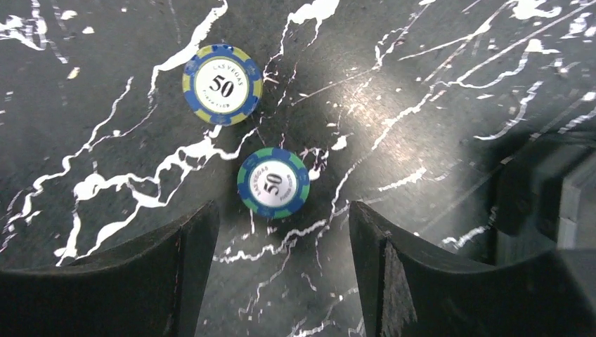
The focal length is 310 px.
**Looking at the image, how far left or right of the fingertips is the blue round chip at 222,77? No need to be exact.**
3cm left.

